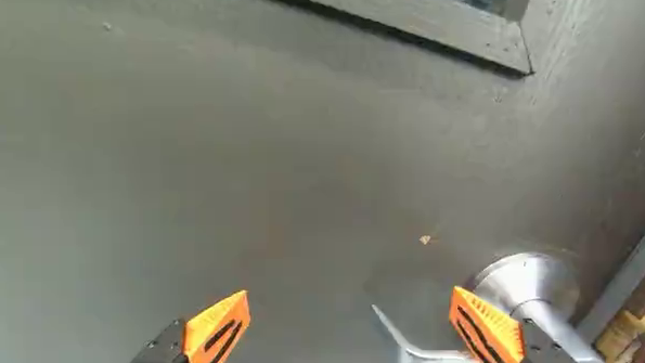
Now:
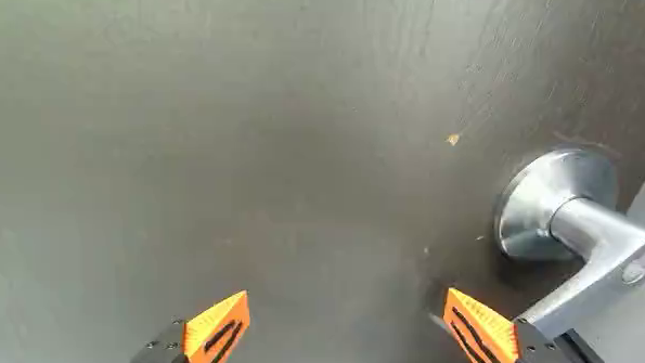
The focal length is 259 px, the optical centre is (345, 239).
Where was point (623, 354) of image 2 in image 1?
hidden
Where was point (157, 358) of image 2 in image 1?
on the gripper
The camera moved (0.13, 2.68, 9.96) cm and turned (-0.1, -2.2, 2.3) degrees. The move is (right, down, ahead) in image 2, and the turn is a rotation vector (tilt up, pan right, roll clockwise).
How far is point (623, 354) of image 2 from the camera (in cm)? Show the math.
Same point in image 1: hidden, so can't triangulate
Estimated depth ≈ 45.3 cm
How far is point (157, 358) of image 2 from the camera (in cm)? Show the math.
Same point in image 1: it moves with the camera, so can't triangulate
Estimated depth ≈ 11.0 cm
